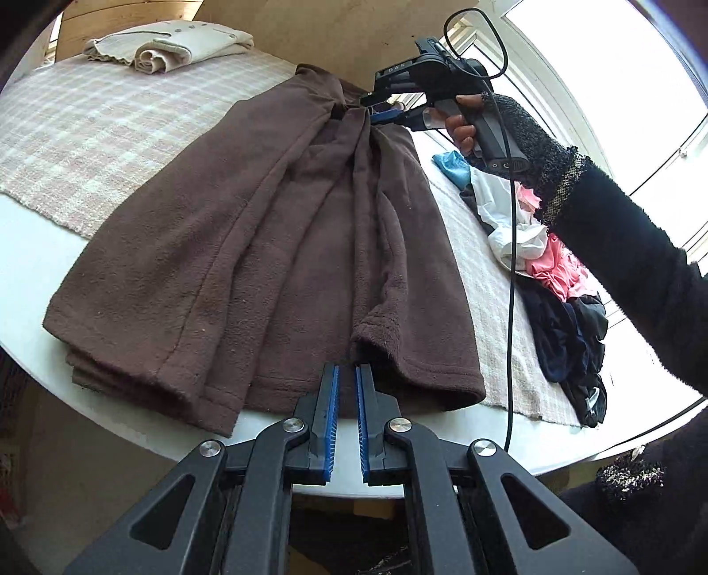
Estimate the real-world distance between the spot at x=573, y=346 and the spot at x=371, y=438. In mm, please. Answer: 418 mm
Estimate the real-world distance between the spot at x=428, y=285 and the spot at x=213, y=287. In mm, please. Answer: 133 mm
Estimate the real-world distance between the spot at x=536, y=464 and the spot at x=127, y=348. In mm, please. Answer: 344 mm
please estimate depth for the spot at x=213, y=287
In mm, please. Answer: 105 mm
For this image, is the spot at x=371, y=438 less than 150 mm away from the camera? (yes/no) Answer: Yes
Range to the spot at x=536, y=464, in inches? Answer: 7.8 in
